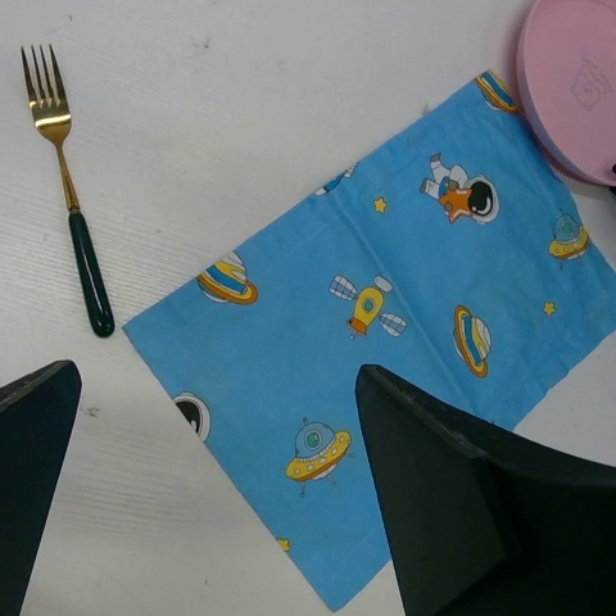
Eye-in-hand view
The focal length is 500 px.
Seen through the back of a slide of this image, which side holds the dark green handle, left or right?
A: left
B: right
=> B
Suppose two copies of the dark green handle slid sideways at the same speed in opposite directions. Which way, right or left, is the one that exits the photo last going?
A: right
B: left
=> A
